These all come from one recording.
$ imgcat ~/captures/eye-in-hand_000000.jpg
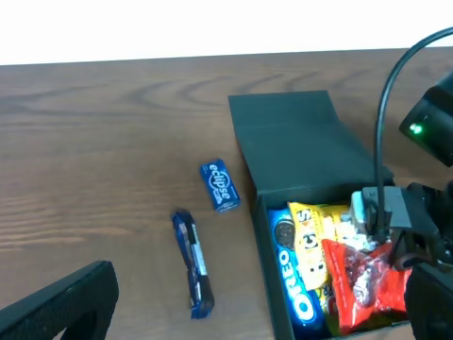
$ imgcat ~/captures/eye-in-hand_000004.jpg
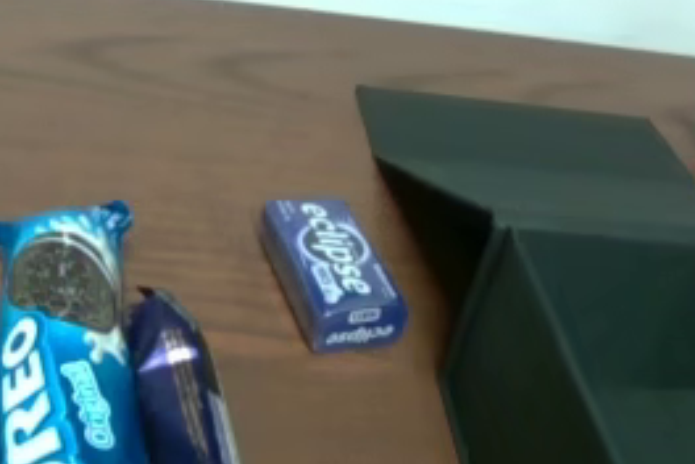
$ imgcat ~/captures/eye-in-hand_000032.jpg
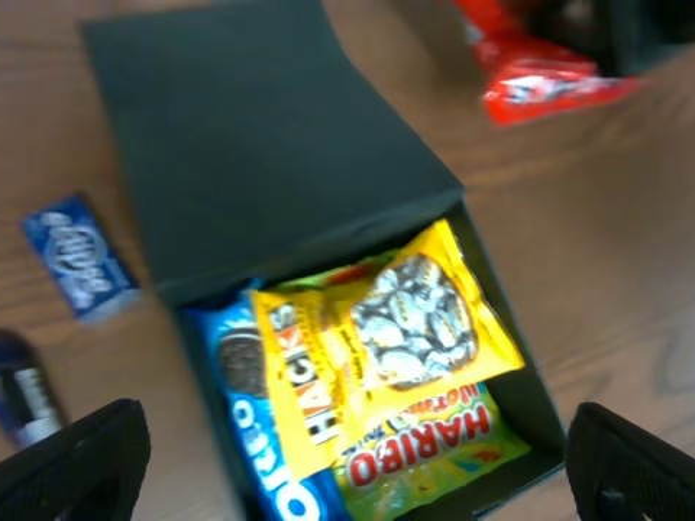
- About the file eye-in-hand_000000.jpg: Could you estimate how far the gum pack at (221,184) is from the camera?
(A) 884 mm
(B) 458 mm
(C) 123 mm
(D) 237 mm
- (B)
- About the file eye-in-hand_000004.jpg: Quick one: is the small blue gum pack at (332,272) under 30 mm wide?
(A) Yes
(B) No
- (B)
